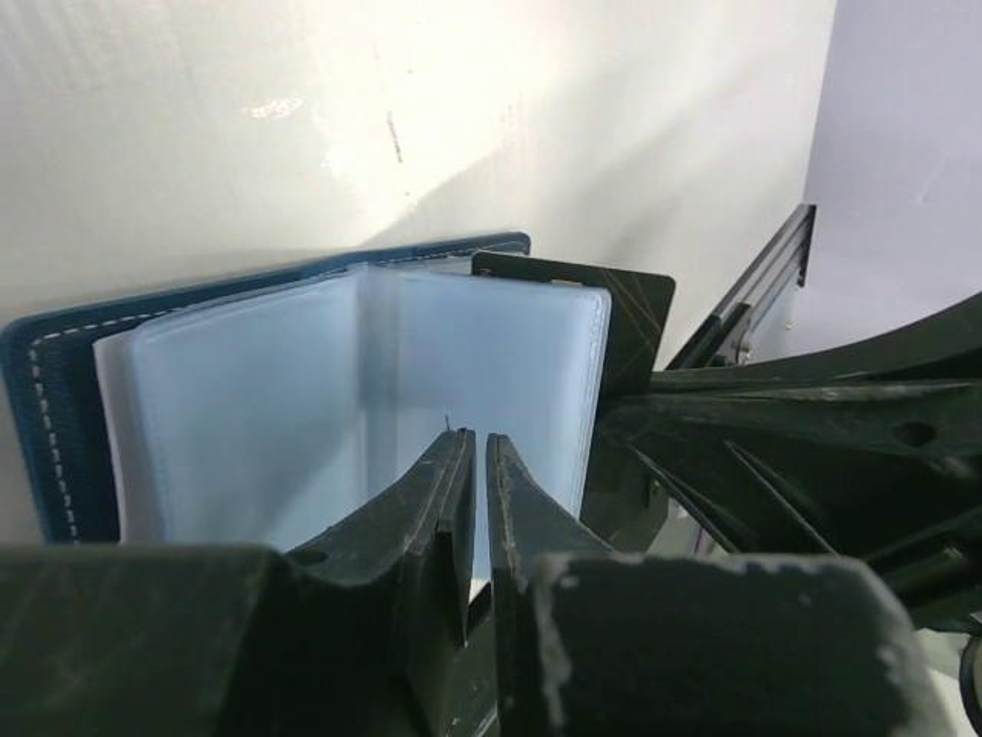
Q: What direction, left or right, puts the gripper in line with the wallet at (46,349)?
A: Left, that's it.
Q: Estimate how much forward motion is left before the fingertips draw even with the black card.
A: Approximately 3.6 centimeters.
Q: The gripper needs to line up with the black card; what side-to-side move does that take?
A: Looks like 4.4 centimeters to the right.
